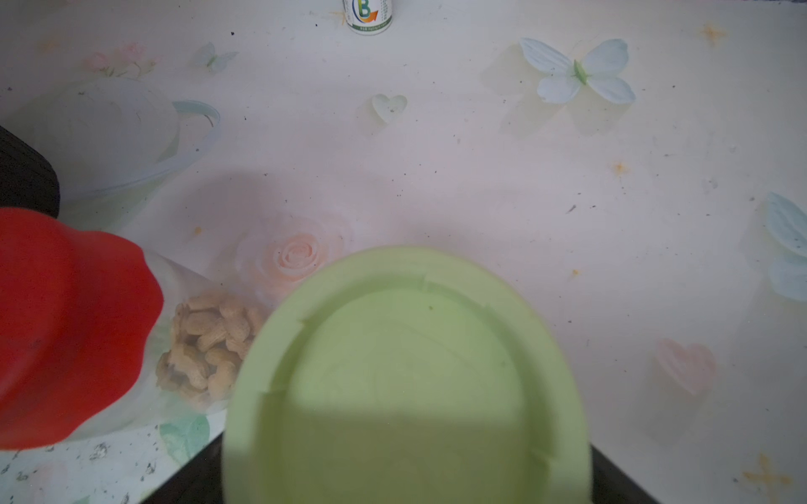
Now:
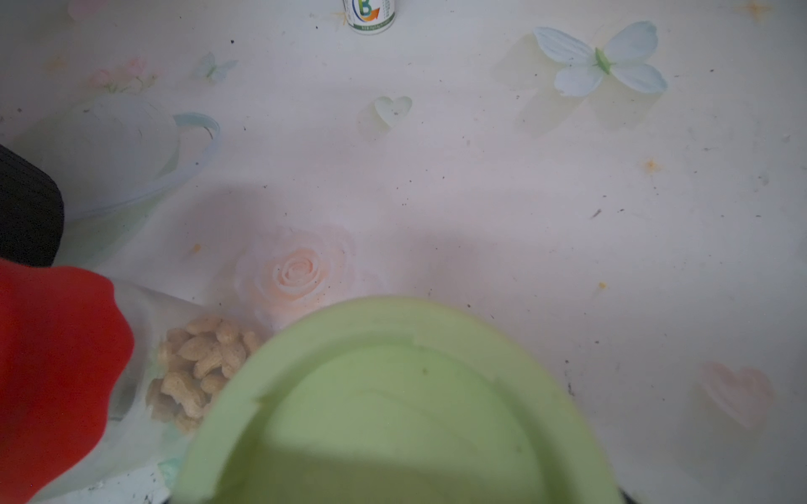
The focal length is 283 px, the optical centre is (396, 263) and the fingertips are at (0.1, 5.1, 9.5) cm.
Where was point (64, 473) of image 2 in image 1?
[103, 409]
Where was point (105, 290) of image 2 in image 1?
[133, 253]
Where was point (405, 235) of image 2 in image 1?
[400, 224]
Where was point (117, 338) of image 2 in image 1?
[148, 294]
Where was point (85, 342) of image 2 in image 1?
[123, 295]
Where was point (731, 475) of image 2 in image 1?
[677, 435]
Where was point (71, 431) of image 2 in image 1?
[111, 372]
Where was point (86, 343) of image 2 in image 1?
[124, 296]
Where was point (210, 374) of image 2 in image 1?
[214, 347]
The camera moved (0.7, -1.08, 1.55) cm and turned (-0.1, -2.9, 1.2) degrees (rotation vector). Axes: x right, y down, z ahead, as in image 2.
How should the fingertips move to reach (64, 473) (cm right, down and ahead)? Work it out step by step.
Same point in image 1: (103, 409)
Lens distortion: small
With the camera's turn undone = (103, 409) rotated by (0.1, 2.9, -1.2) degrees = (134, 407)
Shift in x = 134 - 64 = 70 px
Pixels from centre = 134 - 396 = -262 px
Depth = (focal length * move right - pixels from centre * move ahead) / shift = (283 * 0.7 - (-262) * 1.55) / 70 = (198.1 - (-406.1)) / 70 = 604.2 / 70 = 8.6 cm
Right of the camera ~ -10.2 cm
Down from the camera ~ 6.0 cm
From the fingertips = (right, down, depth) - fingertips = (-10.2, 6.0, 8.6) - (0.1, 5.1, 9.5) = (-10.3, 0.9, -0.9) cm
Between the fingers? no
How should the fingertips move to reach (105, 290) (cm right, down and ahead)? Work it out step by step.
Same point in image 1: (133, 253)
Lens distortion: small
With the camera's turn undone = (133, 253) rotated by (0.1, 2.9, -1.2) degrees = (158, 258)
Shift in x = 158 - 105 = 53 px
Pixels from centre = 158 - 396 = -238 px
Depth = (focal length * move right - pixels from centre * move ahead) / shift = (283 * 0.7 - (-238) * 1.55) / 53 = (198.1 - (-368.9)) / 53 = 567 / 53 = 10.7 cm
Right of the camera = (x - centre x) * depth / focal length = (105 - 396) * 10.7 / 283 = -11.0 cm
Down from the camera = (y - centre y) * depth / focal length = (290 - 263) * 10.7 / 283 = 1.0 cm
From the fingertips = (right, down, depth) - fingertips = (-11.0, 1.0, 10.7) - (0.1, 5.1, 9.5) = (-11.1, -4.1, 1.2) cm
Between the fingers? no
